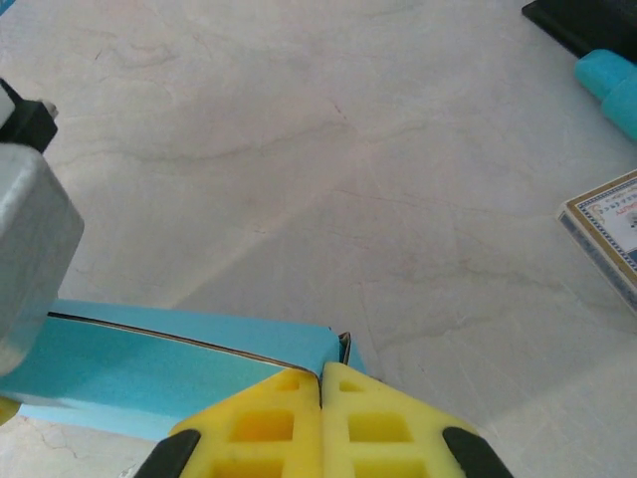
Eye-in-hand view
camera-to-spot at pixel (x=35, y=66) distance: 0.440 m.
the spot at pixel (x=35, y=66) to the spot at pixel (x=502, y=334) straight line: 0.538 m.
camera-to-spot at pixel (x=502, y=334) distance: 0.211 m.
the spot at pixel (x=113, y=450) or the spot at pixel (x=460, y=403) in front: The spot at pixel (x=460, y=403).
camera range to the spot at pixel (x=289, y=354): 0.096 m.
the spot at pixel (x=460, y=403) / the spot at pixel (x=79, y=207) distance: 0.324 m.
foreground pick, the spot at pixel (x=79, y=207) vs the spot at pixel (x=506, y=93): The spot at pixel (x=506, y=93).
